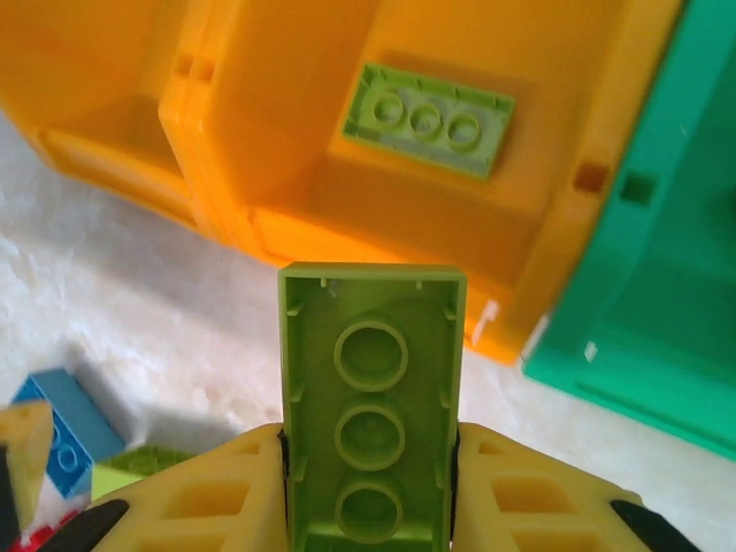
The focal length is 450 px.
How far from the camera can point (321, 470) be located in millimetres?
92

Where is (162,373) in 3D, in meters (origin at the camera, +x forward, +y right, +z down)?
(0.240, -0.110, 0.049)

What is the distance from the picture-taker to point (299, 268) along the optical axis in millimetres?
83

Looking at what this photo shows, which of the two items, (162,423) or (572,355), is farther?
(162,423)

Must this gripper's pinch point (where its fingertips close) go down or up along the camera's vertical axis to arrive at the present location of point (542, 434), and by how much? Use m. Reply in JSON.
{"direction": "down", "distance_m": 0.026}

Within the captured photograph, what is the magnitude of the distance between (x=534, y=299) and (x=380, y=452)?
6.7cm

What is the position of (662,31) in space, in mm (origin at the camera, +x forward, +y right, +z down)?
(97, 64, -54)

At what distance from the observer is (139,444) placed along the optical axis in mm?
246

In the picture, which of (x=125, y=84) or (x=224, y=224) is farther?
(x=125, y=84)

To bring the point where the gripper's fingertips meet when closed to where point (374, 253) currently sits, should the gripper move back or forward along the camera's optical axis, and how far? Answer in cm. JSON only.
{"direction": "forward", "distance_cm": 6.0}

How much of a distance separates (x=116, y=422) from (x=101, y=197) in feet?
0.418

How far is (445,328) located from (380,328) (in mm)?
13

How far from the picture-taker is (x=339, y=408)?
90 mm

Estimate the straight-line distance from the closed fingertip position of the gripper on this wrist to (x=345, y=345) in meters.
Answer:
0.024

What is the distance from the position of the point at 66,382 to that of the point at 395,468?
0.237 m

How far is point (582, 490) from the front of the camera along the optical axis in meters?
0.067

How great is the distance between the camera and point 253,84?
0.485 ft

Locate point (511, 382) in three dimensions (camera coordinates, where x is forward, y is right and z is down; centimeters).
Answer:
(18.3, 5.8, 4.1)

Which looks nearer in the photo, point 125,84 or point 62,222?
point 125,84

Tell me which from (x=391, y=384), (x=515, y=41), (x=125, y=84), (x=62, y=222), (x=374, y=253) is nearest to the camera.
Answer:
(x=391, y=384)

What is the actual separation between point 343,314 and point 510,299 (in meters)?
0.071

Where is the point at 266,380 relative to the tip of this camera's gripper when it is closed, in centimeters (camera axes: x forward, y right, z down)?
(12.6, -5.0, 1.3)

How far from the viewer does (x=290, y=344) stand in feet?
0.280

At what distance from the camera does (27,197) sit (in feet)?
0.902

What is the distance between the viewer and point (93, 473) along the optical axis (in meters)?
0.214

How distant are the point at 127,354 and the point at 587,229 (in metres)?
0.240

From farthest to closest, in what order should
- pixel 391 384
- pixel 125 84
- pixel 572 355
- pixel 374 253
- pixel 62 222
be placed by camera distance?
1. pixel 62 222
2. pixel 125 84
3. pixel 374 253
4. pixel 572 355
5. pixel 391 384
